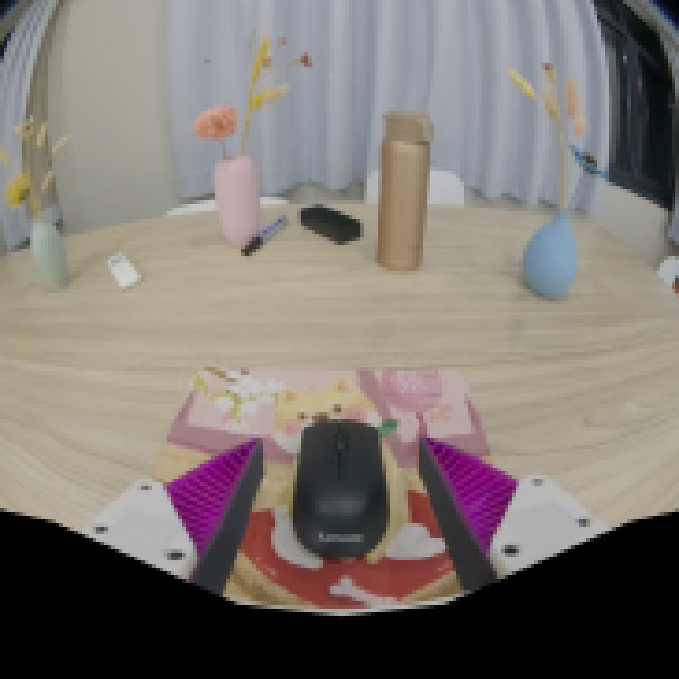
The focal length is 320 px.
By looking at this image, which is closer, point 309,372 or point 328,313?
point 309,372

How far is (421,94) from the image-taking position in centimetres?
79.6

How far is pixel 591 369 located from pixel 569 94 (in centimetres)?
30.9

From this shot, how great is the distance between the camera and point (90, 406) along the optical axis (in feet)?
0.81

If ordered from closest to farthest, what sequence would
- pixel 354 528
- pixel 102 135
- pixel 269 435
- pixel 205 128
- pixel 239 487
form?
pixel 239 487
pixel 354 528
pixel 269 435
pixel 205 128
pixel 102 135

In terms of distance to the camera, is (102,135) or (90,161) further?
(90,161)

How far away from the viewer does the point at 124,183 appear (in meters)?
0.93

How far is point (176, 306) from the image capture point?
377 millimetres

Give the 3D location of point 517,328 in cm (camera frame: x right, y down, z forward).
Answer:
(21.2, -1.1, 34.6)

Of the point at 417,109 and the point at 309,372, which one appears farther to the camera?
the point at 417,109

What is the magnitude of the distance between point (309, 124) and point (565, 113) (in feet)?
2.79

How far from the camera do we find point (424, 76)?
750 millimetres

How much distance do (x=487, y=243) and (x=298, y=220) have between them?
0.36 meters

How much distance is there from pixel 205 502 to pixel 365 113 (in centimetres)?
107.4

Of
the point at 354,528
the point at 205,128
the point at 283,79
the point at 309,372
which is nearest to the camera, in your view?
the point at 354,528

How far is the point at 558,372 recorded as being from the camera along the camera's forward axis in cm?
29.0

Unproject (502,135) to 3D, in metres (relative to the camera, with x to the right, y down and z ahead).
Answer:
(0.544, -0.668, 0.814)

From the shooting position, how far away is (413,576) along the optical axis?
0.16m

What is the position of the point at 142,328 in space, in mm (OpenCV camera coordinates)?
(-238, -11, 342)

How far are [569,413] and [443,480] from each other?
0.22 m

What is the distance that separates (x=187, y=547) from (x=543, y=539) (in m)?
0.10

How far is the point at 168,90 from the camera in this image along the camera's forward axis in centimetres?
68.2

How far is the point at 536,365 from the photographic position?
0.30 m
